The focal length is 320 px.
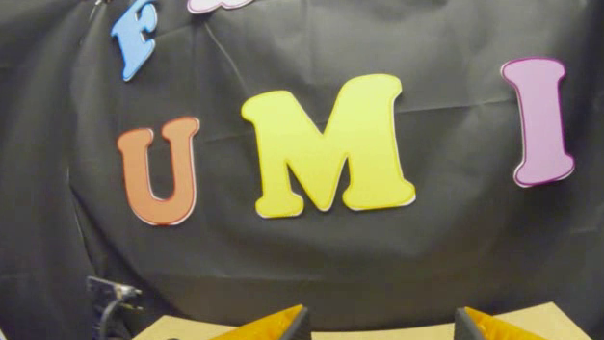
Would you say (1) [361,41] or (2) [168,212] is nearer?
(1) [361,41]

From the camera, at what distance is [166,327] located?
0.760 meters

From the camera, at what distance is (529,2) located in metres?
0.489

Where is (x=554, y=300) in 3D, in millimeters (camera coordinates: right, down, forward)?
(588, 377, 499)

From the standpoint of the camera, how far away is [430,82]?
0.582 m

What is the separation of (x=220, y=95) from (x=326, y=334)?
2.320 feet

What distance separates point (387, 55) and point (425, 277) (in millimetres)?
563

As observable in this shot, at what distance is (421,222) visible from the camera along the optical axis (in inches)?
23.11

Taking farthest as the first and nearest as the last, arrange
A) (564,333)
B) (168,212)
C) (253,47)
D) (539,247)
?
(168,212) > (253,47) > (539,247) > (564,333)

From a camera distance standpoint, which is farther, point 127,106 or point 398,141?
point 127,106

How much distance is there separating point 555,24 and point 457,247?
25.69 inches

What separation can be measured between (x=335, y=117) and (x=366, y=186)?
17.6 centimetres

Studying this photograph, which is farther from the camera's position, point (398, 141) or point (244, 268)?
point (244, 268)

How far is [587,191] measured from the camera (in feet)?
1.524

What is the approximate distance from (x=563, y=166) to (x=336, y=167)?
1.637 feet

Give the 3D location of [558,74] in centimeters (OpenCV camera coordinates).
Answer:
(53.8, -25.0, 46.8)

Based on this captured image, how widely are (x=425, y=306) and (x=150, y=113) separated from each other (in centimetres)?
90.5

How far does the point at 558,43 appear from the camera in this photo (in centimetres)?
46.5

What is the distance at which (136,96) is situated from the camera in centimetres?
80.5

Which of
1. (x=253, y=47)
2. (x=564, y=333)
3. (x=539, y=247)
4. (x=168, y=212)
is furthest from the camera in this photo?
(x=168, y=212)

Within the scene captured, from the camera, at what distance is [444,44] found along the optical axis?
57.1 centimetres

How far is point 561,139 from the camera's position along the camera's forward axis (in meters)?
0.478

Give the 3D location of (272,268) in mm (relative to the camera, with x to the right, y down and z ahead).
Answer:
(-79, 256, 688)
